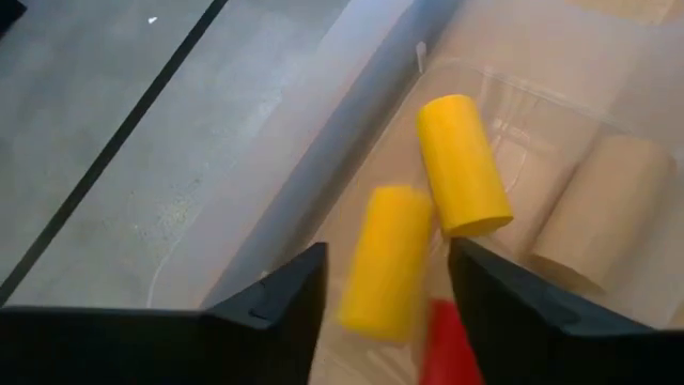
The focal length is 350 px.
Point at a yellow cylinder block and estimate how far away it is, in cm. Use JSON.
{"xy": [386, 262], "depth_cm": 13.6}
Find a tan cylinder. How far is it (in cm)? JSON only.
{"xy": [588, 209], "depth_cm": 14.3}
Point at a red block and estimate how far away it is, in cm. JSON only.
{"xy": [449, 348], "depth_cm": 13.4}
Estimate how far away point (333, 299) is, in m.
0.179
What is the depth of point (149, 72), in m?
1.483
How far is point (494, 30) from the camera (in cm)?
20.0
